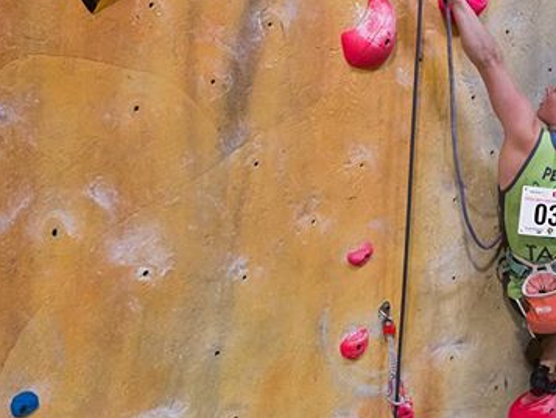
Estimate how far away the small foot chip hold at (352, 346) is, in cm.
199.5
